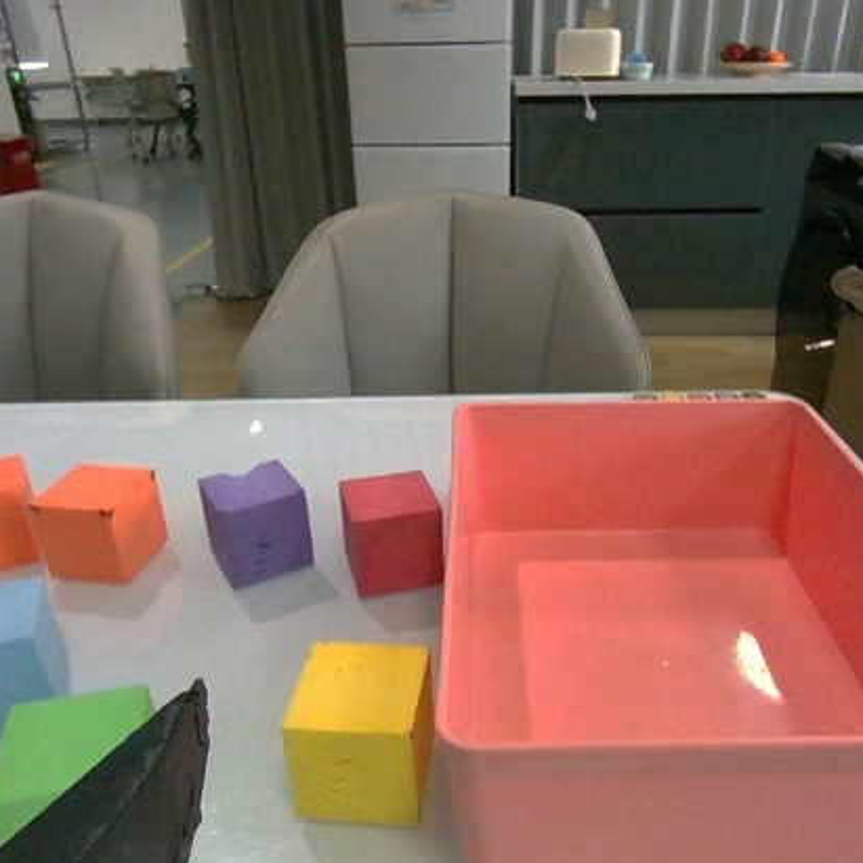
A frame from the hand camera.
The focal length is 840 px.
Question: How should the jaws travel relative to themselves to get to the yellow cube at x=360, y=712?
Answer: In gripper coordinates, the offset from the fingertips to the yellow cube at x=360, y=712 is 5.1 centimeters to the left, 19.9 centimeters down and 20.8 centimeters forward.

